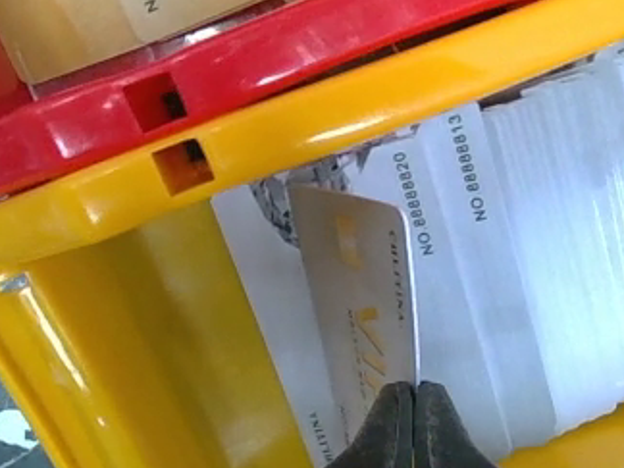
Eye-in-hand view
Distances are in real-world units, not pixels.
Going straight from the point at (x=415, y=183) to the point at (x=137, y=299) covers 6.9 cm.
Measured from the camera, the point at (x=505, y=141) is 18.1 cm away.
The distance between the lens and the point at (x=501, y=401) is 18.9 cm.
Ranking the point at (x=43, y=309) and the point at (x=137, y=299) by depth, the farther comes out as the point at (x=137, y=299).
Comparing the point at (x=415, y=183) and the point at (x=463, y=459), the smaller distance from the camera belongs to the point at (x=463, y=459).
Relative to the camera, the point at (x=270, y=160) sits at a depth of 11.9 cm.
